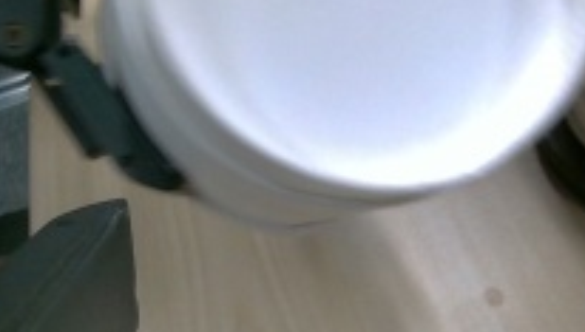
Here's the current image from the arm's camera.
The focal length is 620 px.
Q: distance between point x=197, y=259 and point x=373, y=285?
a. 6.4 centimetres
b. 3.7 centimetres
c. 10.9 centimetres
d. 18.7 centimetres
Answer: a
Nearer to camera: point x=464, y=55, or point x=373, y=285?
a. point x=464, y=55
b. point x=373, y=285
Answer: a
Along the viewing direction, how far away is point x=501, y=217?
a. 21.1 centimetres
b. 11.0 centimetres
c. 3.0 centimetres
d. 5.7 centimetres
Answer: a
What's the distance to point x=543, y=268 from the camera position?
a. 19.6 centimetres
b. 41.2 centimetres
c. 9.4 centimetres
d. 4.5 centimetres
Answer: a
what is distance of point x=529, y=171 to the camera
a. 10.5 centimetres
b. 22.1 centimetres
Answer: b
